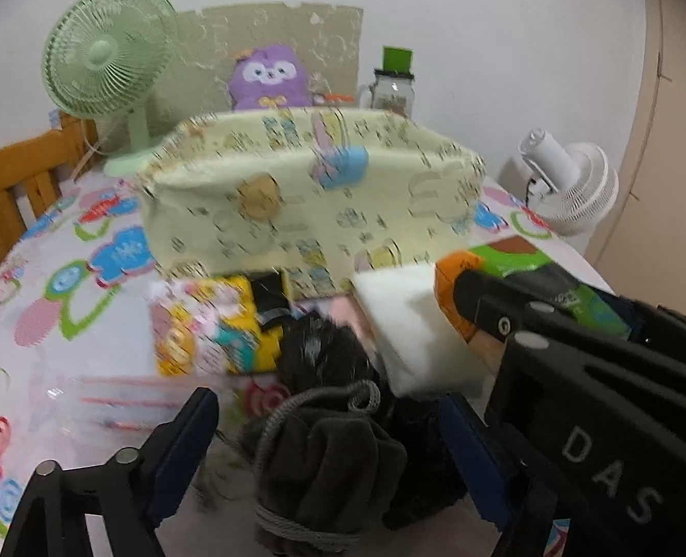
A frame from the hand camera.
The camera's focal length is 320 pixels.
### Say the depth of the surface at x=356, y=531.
7.5 cm.

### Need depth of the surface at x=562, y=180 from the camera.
60.7 cm.

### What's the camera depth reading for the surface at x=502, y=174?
78.8 cm.

